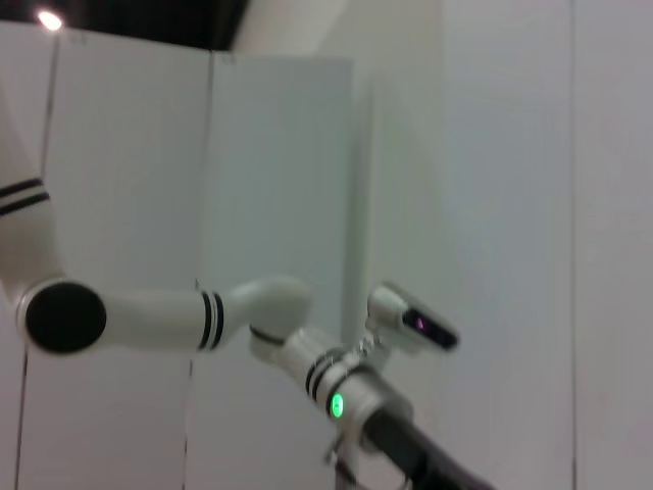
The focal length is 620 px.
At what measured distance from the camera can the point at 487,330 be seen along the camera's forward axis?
0.90 m

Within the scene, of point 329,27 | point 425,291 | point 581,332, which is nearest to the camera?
point 581,332

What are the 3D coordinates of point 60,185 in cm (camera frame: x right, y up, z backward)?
(-55.1, 12.4, -125.9)

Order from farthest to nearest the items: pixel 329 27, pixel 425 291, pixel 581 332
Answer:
pixel 329 27
pixel 425 291
pixel 581 332

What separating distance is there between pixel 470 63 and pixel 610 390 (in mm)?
533

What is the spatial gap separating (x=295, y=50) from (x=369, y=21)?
575 millimetres

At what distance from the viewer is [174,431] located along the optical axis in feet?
4.04

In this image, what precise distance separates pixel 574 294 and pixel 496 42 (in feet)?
1.30

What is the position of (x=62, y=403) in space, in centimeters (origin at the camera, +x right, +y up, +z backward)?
(-52.3, -30.4, -120.7)

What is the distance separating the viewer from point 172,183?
1.27 meters

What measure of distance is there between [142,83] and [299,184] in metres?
0.39

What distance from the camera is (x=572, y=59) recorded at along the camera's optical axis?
76.0cm

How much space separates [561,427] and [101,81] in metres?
1.08

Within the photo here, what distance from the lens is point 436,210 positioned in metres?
1.04

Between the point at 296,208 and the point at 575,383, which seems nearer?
the point at 575,383

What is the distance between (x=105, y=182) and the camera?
126.5cm

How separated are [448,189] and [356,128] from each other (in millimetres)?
425

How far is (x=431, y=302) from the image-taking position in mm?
1049

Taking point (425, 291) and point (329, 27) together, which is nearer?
point (425, 291)

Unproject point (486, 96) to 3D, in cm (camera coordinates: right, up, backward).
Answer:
(22.7, 22.4, -92.5)

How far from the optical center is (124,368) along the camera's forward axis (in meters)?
1.22

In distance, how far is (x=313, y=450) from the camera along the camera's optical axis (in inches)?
49.86

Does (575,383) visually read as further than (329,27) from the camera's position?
No
